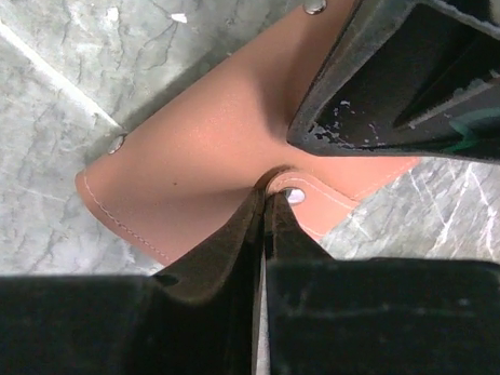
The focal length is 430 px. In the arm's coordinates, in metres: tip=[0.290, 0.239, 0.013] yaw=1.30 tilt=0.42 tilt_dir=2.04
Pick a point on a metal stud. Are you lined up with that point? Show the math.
Metal stud: at (315, 3)
Spot straight below the gripper: (261, 167)
Offset right in the picture ≈ 0.016 m
Offset up in the picture ≈ 0.063 m
Picture right, in the arm's axes = (cos(yaw), sin(yaw)) = (cos(1.30), sin(1.30)) = (0.267, 0.964)
Picture up, in the arm's axes = (-sin(yaw), cos(yaw)) = (-0.964, 0.267)
Move = offset right × picture right + offset up × picture up = 0.016 × (0.267, 0.964) + 0.063 × (-0.964, 0.267) = (-0.056, 0.032) m
New position = tip + move = (0.290, 0.239) + (-0.056, 0.032) = (0.234, 0.271) m
Distance to move = √((-0.056)² + 0.032²) = 0.064 m
Lined up (within 0.02 m)? 0.064 ≥ 0.02, so no
